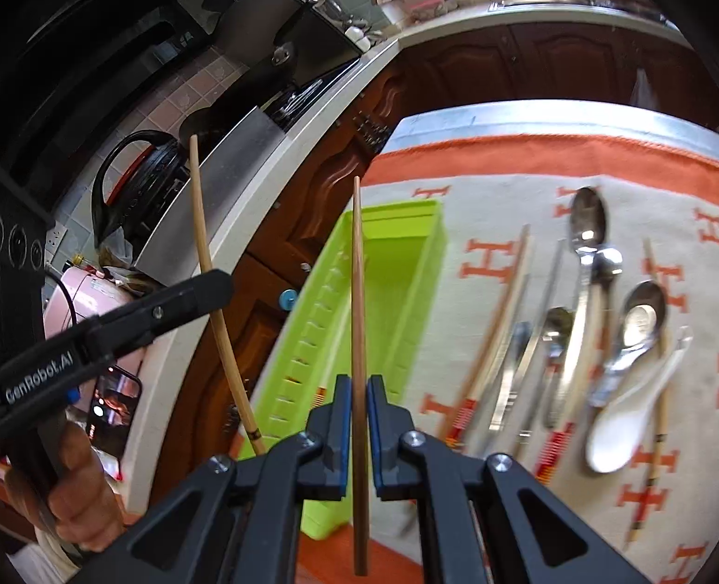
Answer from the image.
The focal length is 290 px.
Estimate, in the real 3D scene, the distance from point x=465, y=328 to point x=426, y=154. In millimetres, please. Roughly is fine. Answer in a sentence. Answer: The 3D distance between point x=465, y=328 and point x=426, y=154 comes to 271 mm.
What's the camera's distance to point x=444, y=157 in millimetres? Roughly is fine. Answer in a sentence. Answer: Looking through the camera, point x=444, y=157 is about 342 mm away.
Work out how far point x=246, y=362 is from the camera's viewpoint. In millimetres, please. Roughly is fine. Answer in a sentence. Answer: The camera's distance to point x=246, y=362 comes out to 434 mm.
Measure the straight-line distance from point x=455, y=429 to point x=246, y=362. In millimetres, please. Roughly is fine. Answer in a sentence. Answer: The 3D distance between point x=455, y=429 and point x=246, y=362 comes to 362 mm.
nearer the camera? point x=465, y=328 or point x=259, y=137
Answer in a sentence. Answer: Between point x=259, y=137 and point x=465, y=328, the nearer to the camera turns out to be point x=465, y=328.
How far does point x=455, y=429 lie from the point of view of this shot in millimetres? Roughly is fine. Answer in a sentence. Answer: The estimated depth of point x=455, y=429 from the camera is 180 mm.
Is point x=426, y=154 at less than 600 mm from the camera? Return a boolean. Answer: True
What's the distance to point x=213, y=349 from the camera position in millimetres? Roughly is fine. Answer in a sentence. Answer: The camera is separated from point x=213, y=349 by 386 mm.
